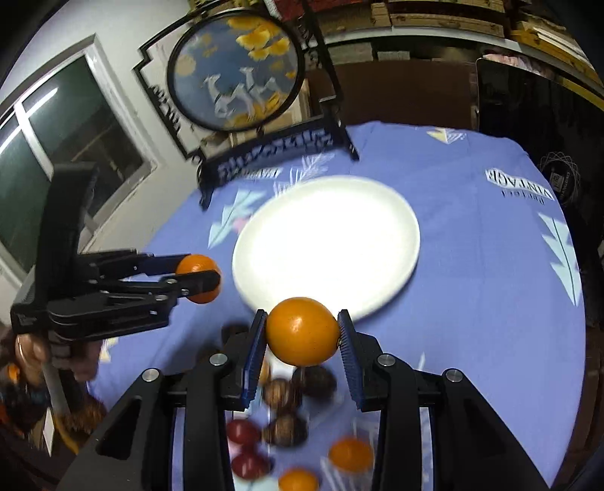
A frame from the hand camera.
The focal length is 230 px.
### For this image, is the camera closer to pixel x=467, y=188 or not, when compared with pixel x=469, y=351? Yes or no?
no

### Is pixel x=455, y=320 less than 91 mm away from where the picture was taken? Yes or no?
no

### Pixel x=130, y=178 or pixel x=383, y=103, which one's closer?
pixel x=383, y=103

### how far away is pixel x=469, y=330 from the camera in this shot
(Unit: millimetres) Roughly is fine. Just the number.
192

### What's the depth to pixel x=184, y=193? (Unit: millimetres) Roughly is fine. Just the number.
1337

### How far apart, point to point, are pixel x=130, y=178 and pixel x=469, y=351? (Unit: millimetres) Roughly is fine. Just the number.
1611

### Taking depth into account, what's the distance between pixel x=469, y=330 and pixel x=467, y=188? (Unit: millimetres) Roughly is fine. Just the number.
242

